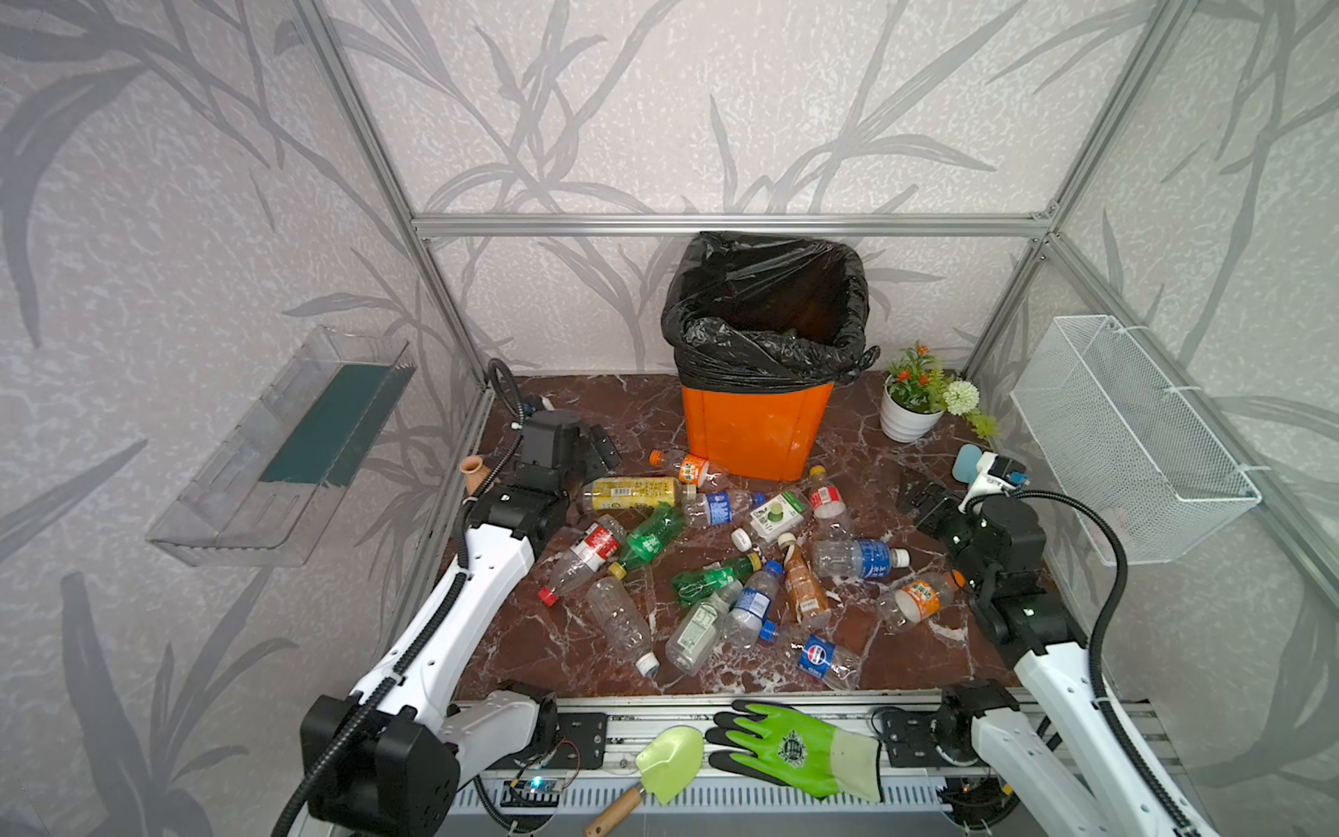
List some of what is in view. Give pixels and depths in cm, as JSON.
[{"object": "small green soda bottle", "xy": [685, 588], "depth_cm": 83.7}, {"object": "clear unlabelled white cap bottle", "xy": [618, 616], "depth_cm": 81.6}, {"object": "small circuit board", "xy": [548, 789], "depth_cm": 71.0}, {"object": "white green lime drink bottle", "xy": [784, 510], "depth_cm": 95.6}, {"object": "green work glove", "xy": [784, 745], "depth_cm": 73.1}, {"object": "crushed Pepsi bottle front", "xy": [826, 661], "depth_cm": 77.3}]
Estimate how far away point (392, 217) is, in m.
0.922
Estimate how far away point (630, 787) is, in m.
0.708
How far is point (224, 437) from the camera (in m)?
0.612
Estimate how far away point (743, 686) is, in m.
0.803
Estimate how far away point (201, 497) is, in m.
0.582
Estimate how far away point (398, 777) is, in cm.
37.4
